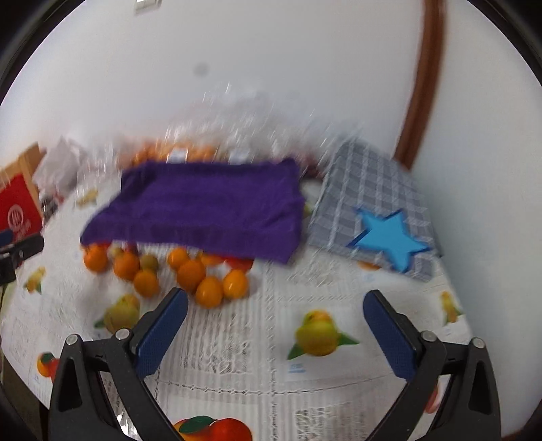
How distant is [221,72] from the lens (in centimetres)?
41.7

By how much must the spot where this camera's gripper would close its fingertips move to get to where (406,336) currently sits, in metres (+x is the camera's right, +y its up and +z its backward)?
(0.052, -0.006, 0.065)

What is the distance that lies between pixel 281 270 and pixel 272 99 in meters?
0.449

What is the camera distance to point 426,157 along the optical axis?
468mm

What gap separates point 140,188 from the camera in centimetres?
37.3

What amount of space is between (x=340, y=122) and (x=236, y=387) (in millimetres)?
493

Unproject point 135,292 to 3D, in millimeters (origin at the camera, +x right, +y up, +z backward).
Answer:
(-188, -84, -226)

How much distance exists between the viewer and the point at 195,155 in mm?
453

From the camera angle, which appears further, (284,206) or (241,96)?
(241,96)

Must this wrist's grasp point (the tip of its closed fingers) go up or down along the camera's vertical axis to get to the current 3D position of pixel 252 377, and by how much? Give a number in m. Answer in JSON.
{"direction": "down", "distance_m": 0.116}

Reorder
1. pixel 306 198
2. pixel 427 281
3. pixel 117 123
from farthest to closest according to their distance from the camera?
pixel 117 123 > pixel 306 198 > pixel 427 281

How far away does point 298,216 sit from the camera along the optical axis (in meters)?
0.318

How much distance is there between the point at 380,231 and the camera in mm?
335

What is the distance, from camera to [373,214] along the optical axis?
1.197 ft

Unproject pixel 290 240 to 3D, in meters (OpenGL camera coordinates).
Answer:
(0.020, -0.013, -0.283)

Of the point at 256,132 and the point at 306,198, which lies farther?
the point at 256,132

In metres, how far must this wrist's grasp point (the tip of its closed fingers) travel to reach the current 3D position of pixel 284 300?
0.135

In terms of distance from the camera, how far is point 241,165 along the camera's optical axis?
16.99 inches

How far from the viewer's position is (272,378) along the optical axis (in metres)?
0.178

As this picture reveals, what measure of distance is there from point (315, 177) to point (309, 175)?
14 mm

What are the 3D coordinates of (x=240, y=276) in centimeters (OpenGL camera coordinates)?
(-4.2, -5.7, -24.8)

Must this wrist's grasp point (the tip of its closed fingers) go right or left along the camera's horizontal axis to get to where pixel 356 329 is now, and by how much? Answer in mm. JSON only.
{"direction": "right", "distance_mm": 101}

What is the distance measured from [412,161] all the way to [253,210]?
536 mm

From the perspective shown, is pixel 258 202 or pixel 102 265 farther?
pixel 258 202

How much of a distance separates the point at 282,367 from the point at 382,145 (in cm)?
65.9

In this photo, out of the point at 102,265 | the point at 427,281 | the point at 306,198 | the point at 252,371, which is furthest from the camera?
the point at 306,198

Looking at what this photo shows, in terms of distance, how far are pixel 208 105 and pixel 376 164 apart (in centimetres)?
45.0
